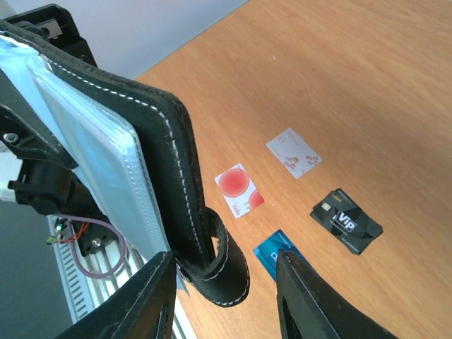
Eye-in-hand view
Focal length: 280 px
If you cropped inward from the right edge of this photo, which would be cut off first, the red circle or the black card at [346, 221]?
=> the black card
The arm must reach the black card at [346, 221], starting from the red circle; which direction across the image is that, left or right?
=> right
